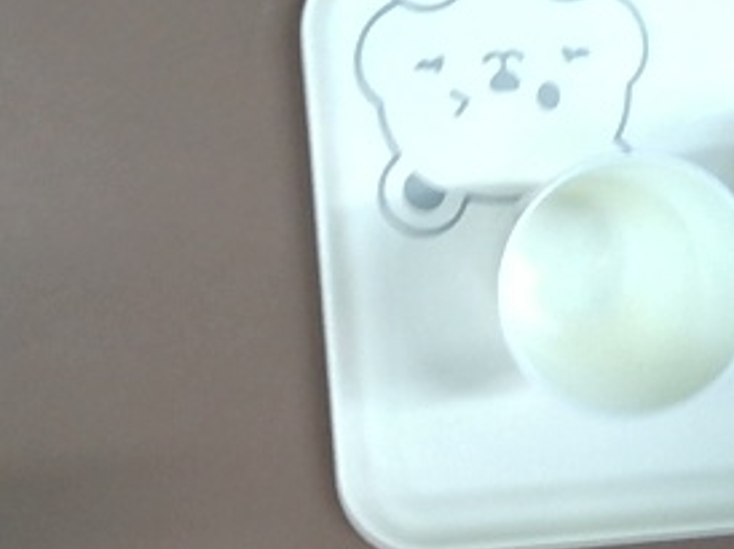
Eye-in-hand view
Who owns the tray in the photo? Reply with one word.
Unknown
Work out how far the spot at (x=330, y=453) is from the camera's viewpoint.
~38.4 centimetres.
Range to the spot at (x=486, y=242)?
~37.7 centimetres.
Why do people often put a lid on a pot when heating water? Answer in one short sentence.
A lid traps heat, so the water boils faster.
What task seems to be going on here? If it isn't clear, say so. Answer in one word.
Unclear
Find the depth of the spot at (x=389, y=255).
~37.5 centimetres.
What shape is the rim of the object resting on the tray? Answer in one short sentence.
The rim is round.
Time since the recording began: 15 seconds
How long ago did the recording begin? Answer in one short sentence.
The recording began 15 seconds ago.
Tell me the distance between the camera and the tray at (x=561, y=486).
~38.6 centimetres.
